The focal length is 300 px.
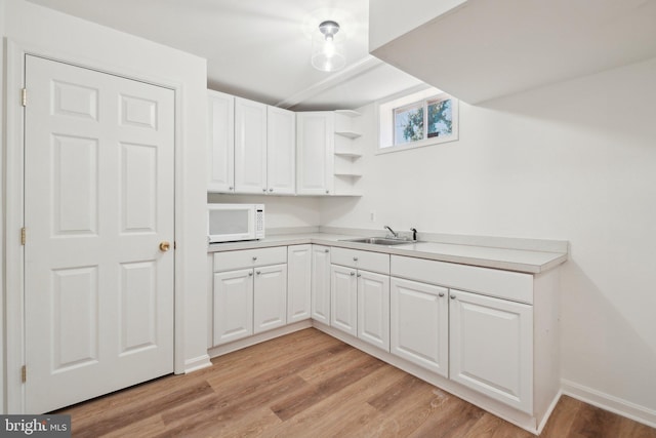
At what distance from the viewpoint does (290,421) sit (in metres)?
1.70

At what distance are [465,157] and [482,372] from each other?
5.18 feet

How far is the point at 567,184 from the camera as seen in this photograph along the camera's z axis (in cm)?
194

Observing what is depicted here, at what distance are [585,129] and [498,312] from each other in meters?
1.27

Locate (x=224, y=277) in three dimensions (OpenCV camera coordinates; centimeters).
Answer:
(-84, 48, 246)

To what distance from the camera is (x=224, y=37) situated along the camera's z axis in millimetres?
2096

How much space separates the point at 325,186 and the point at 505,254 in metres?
1.83

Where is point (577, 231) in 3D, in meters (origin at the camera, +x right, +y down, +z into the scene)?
(1.58, 0.08, 1.90)

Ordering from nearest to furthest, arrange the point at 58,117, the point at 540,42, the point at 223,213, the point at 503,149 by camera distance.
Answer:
the point at 540,42
the point at 58,117
the point at 503,149
the point at 223,213

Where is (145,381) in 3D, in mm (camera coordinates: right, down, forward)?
(-1245, 1102, 2041)

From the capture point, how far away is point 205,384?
6.72 feet

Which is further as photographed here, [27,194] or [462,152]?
[462,152]

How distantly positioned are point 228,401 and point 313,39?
8.05 feet

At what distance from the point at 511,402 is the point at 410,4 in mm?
2072

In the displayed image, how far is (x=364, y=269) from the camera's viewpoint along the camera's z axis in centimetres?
247

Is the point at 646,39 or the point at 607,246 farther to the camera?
the point at 607,246

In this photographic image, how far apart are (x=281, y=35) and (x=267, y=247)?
1.66 m

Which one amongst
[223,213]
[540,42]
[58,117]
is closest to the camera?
[540,42]

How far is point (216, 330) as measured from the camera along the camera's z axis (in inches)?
94.6

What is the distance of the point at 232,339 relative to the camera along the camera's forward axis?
2.49 m

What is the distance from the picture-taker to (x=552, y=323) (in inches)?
72.7

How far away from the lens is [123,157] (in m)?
1.93
